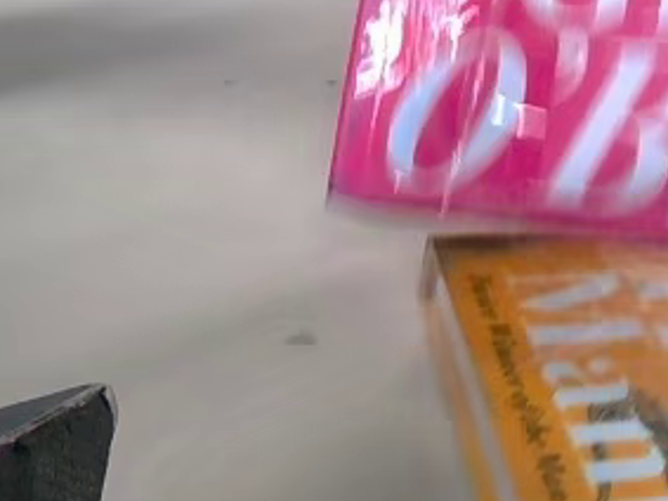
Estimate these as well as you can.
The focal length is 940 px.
The range from the camera to the spot at pixel (102, 216) is thirty-two centimetres.
The segment joining the spot at pixel (102, 216) and the spot at pixel (444, 443) has a length of fourteen centimetres.
The spot at pixel (282, 336) appears at a camera distance of twenty-eight centimetres.
Of the spot at pixel (60, 135) and the spot at pixel (444, 443), the one sitting further away is the spot at pixel (60, 135).
The 3D distance between the spot at pixel (173, 72) and the spot at pixel (282, 336) comes to fifteen centimetres.
The picture puts the spot at pixel (173, 72) at a depth of thirty-eight centimetres.
As far as I can tell, the spot at pixel (650, 395) is twenty-four centimetres from the camera.
The spot at pixel (376, 395) appears at a camera distance of twenty-seven centimetres.
